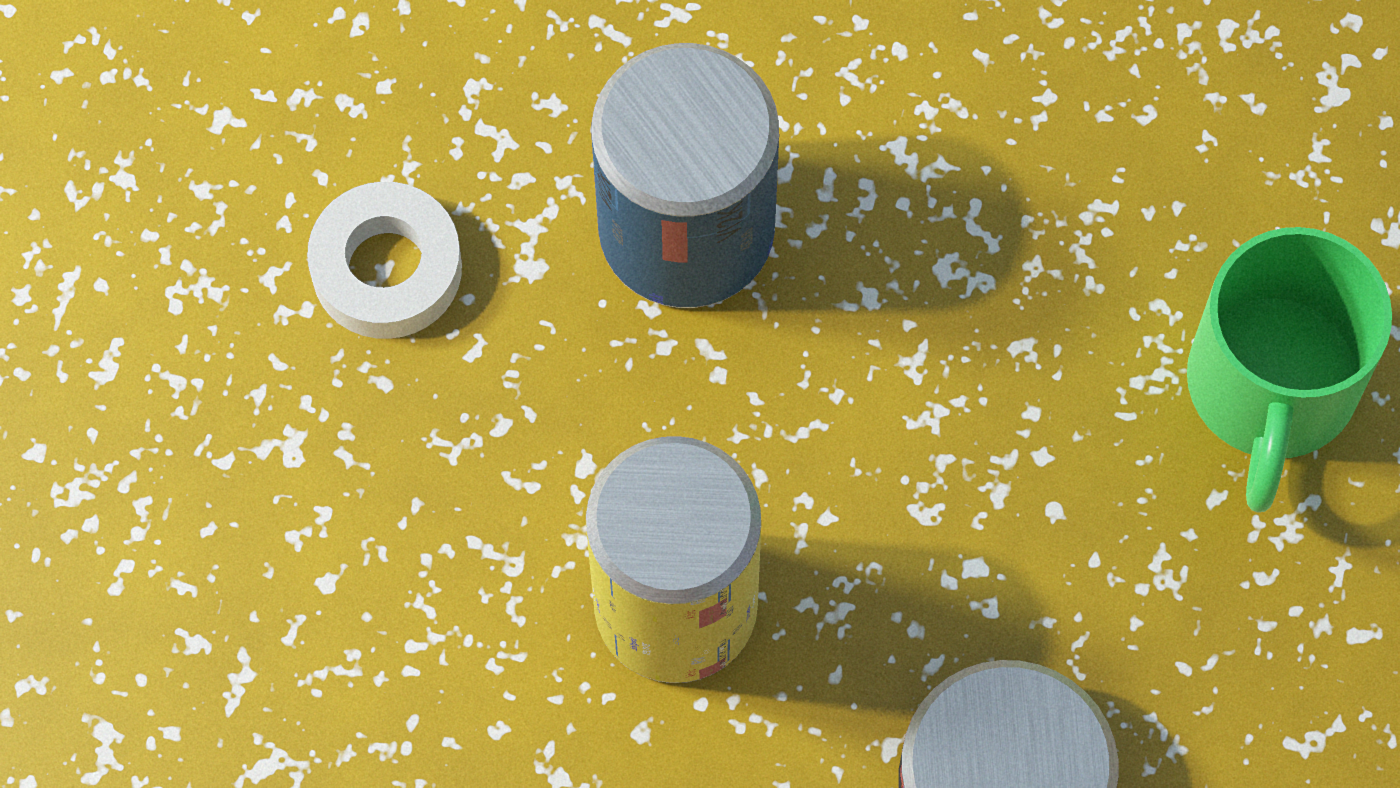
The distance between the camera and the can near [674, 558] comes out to 1.4 m.
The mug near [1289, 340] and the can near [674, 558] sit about 0.3 m from each other.
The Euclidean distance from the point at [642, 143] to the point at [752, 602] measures 0.2 m.
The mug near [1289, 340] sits 1.6 m from the camera.
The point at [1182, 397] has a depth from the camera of 1.6 m.
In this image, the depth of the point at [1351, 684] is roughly 1.5 m.
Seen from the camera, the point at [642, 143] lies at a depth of 1.5 m.
